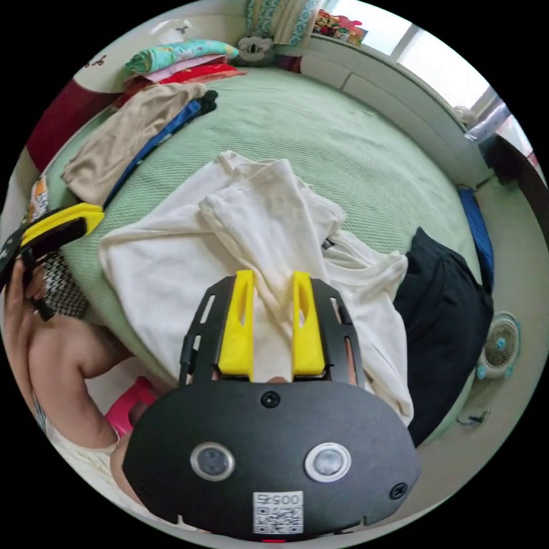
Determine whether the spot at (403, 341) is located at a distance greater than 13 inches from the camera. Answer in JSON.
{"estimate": false}
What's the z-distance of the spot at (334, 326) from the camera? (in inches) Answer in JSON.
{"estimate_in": 3.0}
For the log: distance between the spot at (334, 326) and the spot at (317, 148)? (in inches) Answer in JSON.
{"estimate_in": 14.4}
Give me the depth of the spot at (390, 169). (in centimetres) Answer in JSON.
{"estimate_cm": 32.8}
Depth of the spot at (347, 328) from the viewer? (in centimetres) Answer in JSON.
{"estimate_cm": 7.6}
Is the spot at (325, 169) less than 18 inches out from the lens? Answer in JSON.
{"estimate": true}
